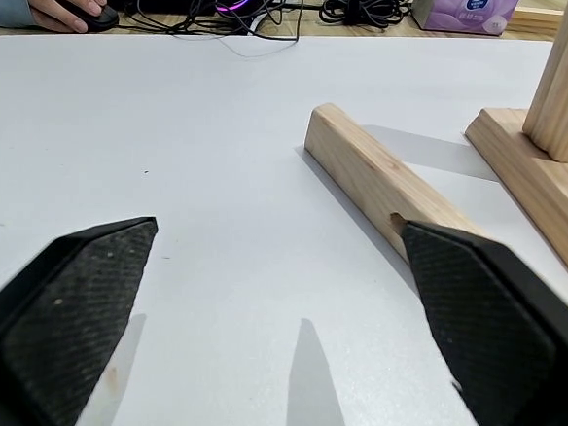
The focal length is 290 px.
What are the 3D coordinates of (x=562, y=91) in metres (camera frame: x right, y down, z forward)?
(0.171, -0.074, 0.183)

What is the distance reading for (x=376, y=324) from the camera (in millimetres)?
146

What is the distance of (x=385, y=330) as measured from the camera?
144mm

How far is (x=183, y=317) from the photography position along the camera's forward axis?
144 mm

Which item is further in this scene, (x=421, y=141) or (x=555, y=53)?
(x=421, y=141)

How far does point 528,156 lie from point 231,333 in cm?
22.6

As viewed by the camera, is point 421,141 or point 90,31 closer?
point 421,141

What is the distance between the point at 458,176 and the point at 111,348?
242mm

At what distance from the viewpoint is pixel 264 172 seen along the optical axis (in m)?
0.219

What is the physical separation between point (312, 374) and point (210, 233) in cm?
9.6

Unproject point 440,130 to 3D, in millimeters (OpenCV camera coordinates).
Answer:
(140, -74, 269)

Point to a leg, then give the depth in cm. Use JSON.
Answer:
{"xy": [378, 176], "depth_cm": 17.1}

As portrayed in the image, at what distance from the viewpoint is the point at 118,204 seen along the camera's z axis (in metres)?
0.191

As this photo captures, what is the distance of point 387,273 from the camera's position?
0.544 ft

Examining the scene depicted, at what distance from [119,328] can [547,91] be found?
268mm

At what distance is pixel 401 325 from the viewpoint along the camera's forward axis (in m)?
0.146

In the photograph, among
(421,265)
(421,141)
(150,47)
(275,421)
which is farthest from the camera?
(150,47)

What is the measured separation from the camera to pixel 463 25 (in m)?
0.451
